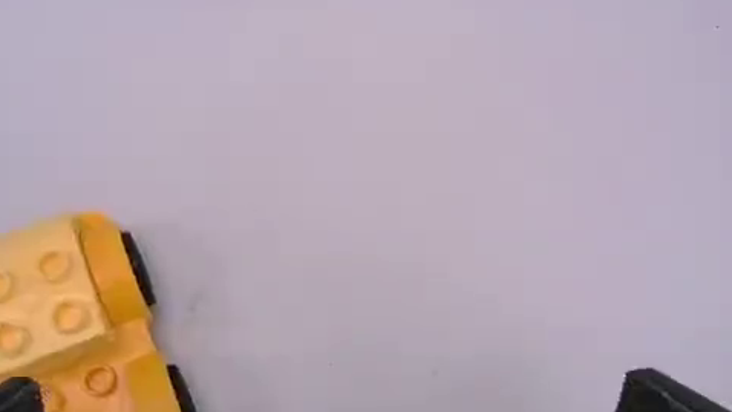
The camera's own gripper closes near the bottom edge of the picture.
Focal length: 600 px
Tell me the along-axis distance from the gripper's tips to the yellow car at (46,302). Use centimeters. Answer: about 7 centimeters
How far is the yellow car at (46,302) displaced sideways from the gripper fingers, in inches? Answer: left by 3 inches
